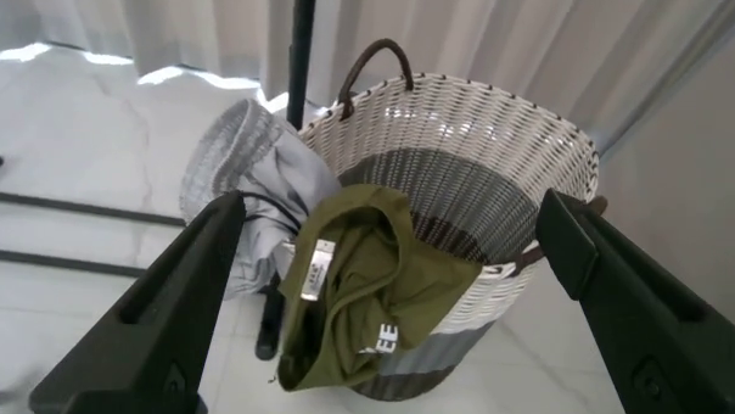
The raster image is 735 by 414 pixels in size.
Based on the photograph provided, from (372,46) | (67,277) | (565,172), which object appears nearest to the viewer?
(372,46)

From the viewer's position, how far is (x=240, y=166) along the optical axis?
38.6 centimetres

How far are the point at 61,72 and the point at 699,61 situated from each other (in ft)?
5.721

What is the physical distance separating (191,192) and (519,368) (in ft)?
2.406

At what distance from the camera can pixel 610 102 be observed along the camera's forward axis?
4.189ft

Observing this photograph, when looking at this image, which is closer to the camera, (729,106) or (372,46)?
(372,46)

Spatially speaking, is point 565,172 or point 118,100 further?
point 118,100

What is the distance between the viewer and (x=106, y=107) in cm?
109.1

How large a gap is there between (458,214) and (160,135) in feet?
2.686

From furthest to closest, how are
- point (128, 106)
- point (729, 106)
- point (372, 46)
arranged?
point (128, 106)
point (729, 106)
point (372, 46)

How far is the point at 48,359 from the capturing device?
644 mm

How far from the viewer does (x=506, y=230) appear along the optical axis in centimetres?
74.9

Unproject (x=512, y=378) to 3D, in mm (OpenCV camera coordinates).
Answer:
(298, 350, 797)

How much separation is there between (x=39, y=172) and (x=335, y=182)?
2.835 ft

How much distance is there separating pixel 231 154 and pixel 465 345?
15.14 inches

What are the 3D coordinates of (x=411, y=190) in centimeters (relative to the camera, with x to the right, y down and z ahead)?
(8.8, -3.2, 77.8)

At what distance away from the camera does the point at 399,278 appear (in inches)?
13.83

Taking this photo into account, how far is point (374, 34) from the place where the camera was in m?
1.177

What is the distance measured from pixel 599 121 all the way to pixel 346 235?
1316 mm

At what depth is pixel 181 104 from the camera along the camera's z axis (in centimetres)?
117.0

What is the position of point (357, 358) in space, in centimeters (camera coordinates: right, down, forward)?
(-1.0, 15.4, 39.6)

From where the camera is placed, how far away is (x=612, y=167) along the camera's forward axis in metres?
1.133

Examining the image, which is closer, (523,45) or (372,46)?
(372,46)
